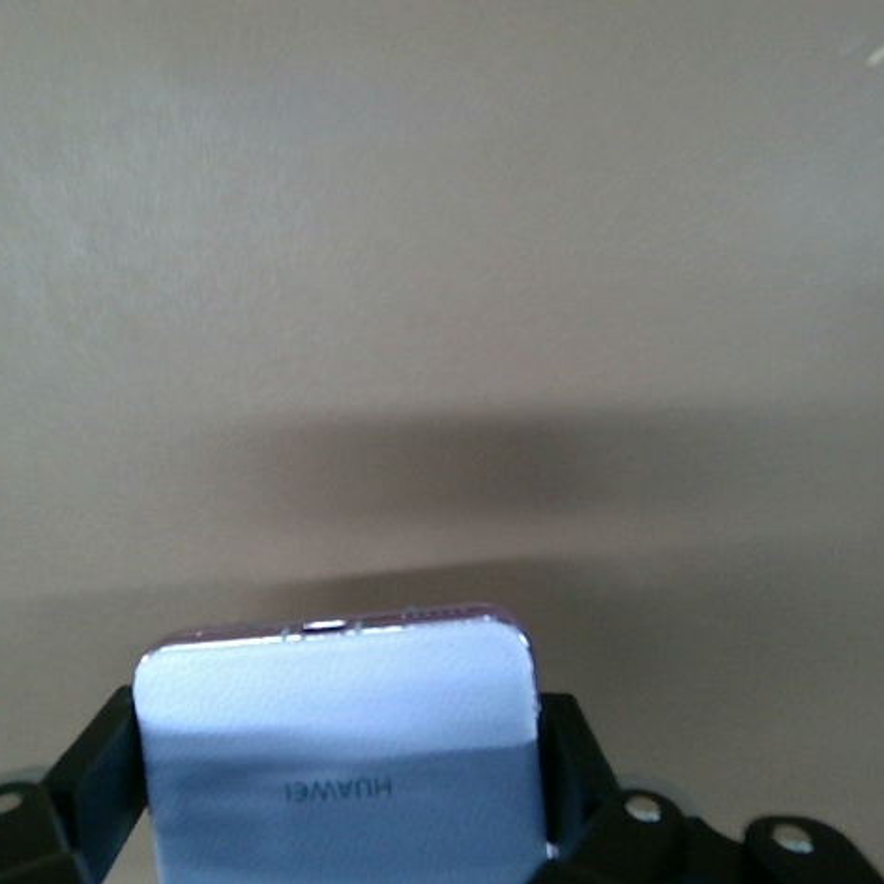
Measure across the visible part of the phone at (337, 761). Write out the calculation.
Real size ~ 7.3 cm
Opposite edges: (146, 774), (537, 748)
Size in pixels = sqrt((537 - 146)**2 + (774 - 748)**2) = 392 px
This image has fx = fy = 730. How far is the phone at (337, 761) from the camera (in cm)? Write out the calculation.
Depth = focal length * real size / size in pixels = 730 * 7.3 / 392 = 13.6 cm
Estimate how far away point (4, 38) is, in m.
0.184
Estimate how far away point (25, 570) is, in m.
0.204
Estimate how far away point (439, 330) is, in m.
0.201
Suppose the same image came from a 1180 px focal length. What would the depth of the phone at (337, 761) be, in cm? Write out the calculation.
Depth = focal length * real size / size in pixels = 1180 * 7.3 / 392 = 22.0 cm
